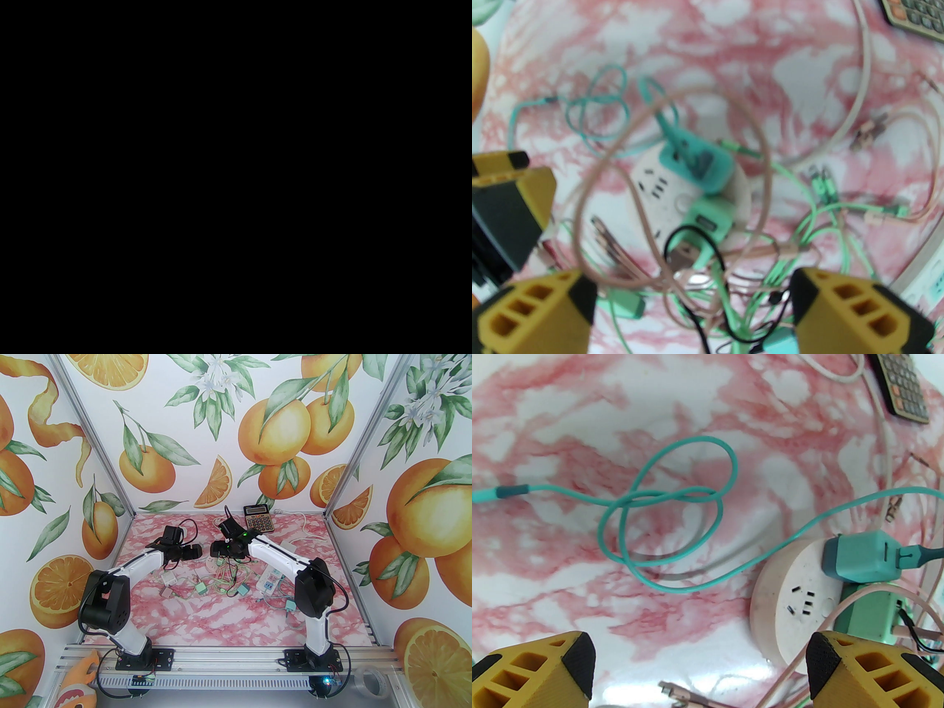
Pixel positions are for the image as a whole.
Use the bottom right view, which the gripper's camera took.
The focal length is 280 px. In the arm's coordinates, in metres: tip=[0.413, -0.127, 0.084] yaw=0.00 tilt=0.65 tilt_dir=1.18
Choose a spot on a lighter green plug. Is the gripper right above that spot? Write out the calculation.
Lighter green plug: at (868, 616)
Going straight down, the gripper lands at: (648, 601)
Gap right in the image ≈ 0.128 m
Gap up in the image ≈ -0.015 m
Image right, in the arm's axes = (cos(yaw), sin(yaw)) = (cos(0.00), sin(0.00)) = (1.000, 0.000)
Image up, in the arm's axes = (-sin(yaw), cos(yaw)) = (0.000, 1.000)
Move = gap right * image right + gap up * image up = 0.128 * (1.000, 0.000) + (-0.015) * (0.000, 1.000) = (0.128, -0.015) m
Goal = tip + move = (0.413, -0.127) + (0.128, -0.015) = (0.541, -0.142) m
Distance to move = sqrt(0.128^2 + (-0.015)^2) = 0.129 m
Lined up (within 0.02 m)? 0.129 >= 0.02, so no
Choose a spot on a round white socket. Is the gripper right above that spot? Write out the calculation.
Round white socket: at (793, 603)
Going straight down, the gripper lands at: (648, 601)
Gap right in the image ≈ 0.083 m
Gap up in the image ≈ -0.003 m
Image right, in the arm's axes = (cos(yaw), sin(yaw)) = (cos(0.00), sin(0.00)) = (1.000, 0.000)
Image up, in the arm's axes = (-sin(yaw), cos(yaw)) = (0.000, 1.000)
Move = gap right * image right + gap up * image up = 0.083 * (1.000, 0.000) + (-0.003) * (0.000, 1.000) = (0.083, -0.003) m
Goal = tip + move = (0.413, -0.127) + (0.083, -0.003) = (0.496, -0.130) m
Distance to move = sqrt(0.083^2 + (-0.003)^2) = 0.083 m
Lined up (within 0.02 m)? 0.083 >= 0.02, so no
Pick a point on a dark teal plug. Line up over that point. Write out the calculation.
Dark teal plug: at (861, 558)
Going straight down, the gripper lands at: (648, 601)
Gap right in the image ≈ 0.111 m
Gap up in the image ≈ 0.025 m
Image right, in the arm's axes = (cos(yaw), sin(yaw)) = (cos(0.00), sin(0.00)) = (1.000, 0.000)
Image up, in the arm's axes = (-sin(yaw), cos(yaw)) = (0.000, 1.000)
Move = gap right * image right + gap up * image up = 0.111 * (1.000, 0.000) + 0.025 * (0.000, 1.000) = (0.111, 0.025) m
Goal = tip + move = (0.413, -0.127) + (0.111, 0.025) = (0.524, -0.102) m
Distance to move = sqrt(0.111^2 + 0.025^2) = 0.114 m
Already lined up (within 0.02 m)? 0.114 >= 0.02, so no
